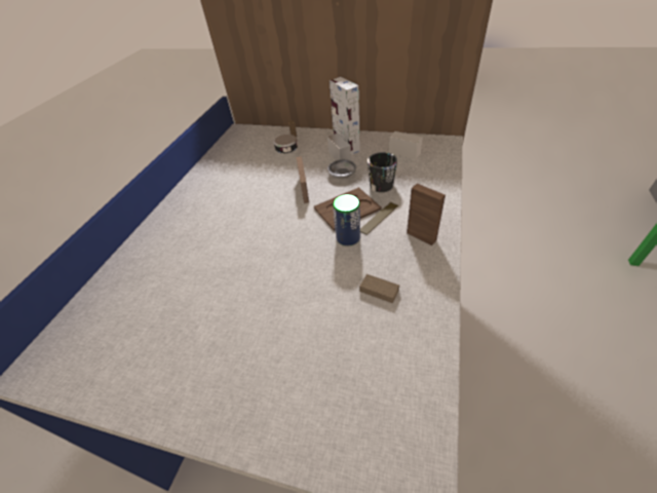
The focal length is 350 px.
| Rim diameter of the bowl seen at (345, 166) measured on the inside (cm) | 8.4 cm |
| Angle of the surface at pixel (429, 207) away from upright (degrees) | 0° |
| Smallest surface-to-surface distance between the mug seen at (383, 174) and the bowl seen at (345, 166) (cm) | 5.5 cm |
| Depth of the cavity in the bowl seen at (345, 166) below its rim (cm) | 2.1 cm |
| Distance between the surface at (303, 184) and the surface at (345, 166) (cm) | 21.8 cm |
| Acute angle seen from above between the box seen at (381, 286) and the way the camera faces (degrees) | 57° |
